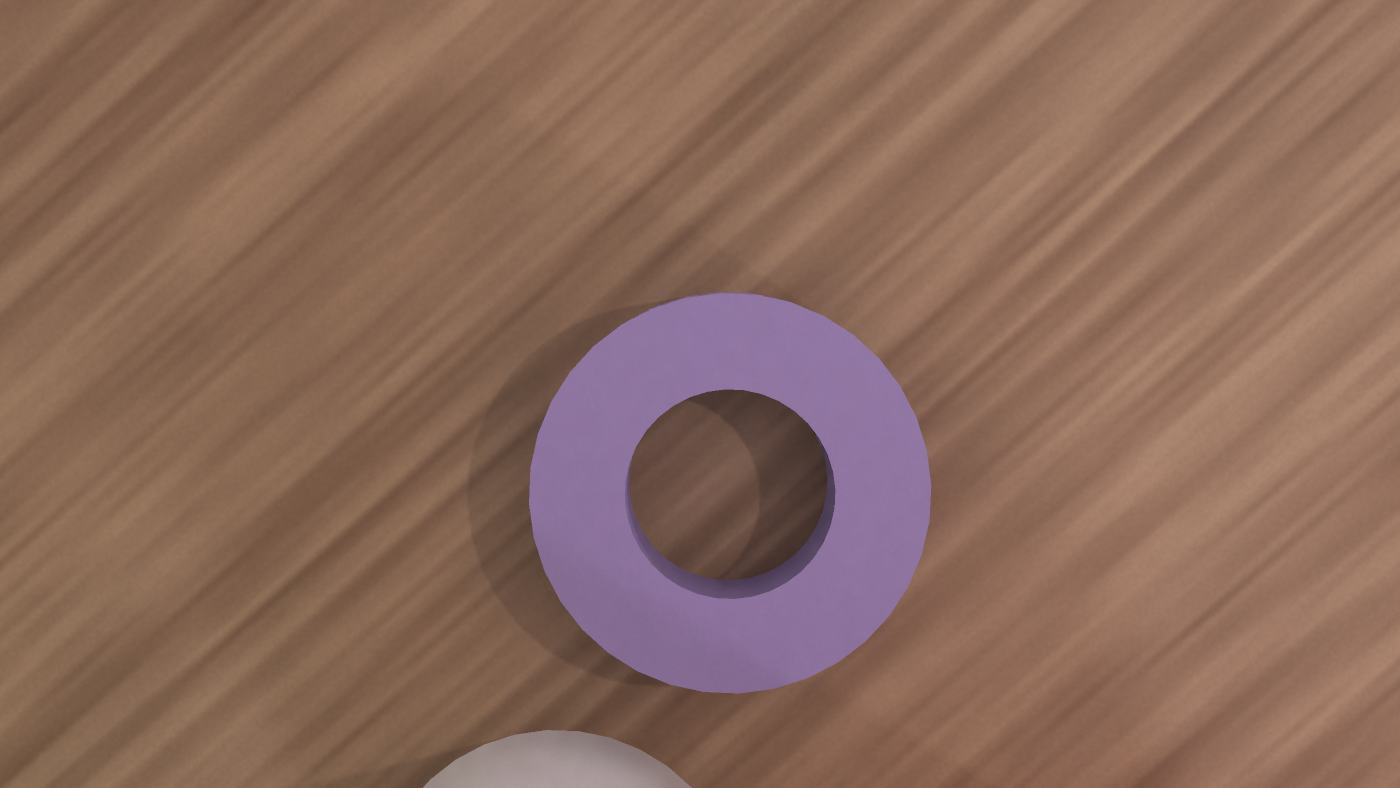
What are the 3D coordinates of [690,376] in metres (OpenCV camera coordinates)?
(-0.001, -0.003, 0.308)

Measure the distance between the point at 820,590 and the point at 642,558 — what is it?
2.8cm

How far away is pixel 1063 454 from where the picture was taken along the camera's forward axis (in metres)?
0.33

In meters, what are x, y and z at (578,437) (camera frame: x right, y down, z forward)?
(-0.018, 0.007, 0.308)

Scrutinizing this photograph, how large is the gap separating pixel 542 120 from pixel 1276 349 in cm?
12.3

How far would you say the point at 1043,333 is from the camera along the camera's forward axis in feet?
1.07

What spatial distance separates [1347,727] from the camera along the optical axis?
33.0cm

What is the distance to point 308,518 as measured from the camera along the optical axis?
32.8 cm

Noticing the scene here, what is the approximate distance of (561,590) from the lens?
0.31 metres

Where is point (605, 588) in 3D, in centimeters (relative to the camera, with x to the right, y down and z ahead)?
(-1.4, 3.0, 31.0)

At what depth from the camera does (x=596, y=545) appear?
30.9cm

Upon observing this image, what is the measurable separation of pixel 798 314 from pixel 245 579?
0.10 m

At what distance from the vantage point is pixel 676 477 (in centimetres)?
32.8

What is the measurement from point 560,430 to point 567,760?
50 millimetres

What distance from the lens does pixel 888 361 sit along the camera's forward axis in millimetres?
327

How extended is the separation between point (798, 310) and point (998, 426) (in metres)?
0.04

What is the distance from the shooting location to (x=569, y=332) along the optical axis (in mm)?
326

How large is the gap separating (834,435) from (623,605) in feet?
0.14
